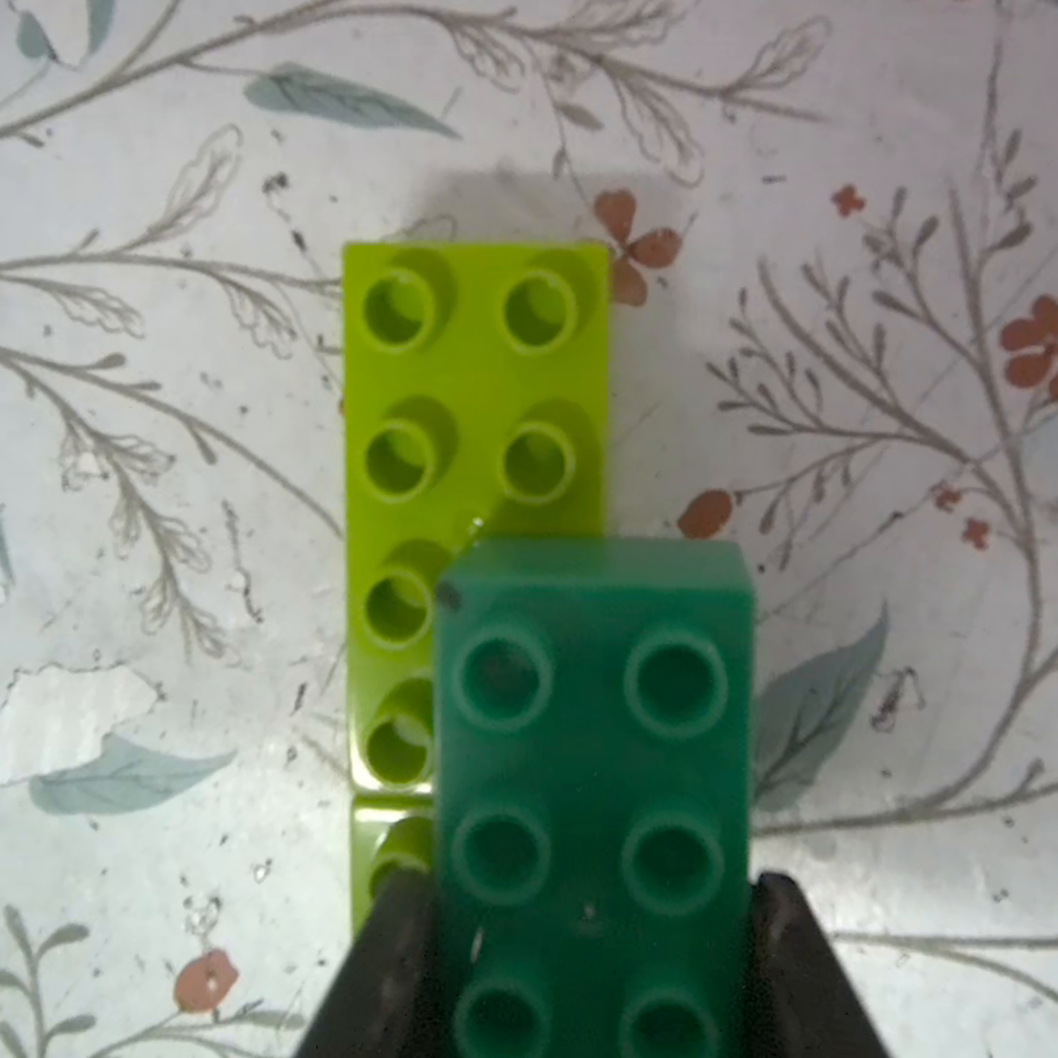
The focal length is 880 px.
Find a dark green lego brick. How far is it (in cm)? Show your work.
Pixel: (590, 633)
Edges: (439, 886), (747, 886)
Apparent size = 747 - 439 = 308 px
True size ≈ 3.0 cm
Distance = focal length · true size / apparent size = 880 · 3.0 / 308 = 8.6 cm
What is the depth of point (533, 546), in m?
0.102
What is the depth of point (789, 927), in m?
0.084
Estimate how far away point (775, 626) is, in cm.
12.4
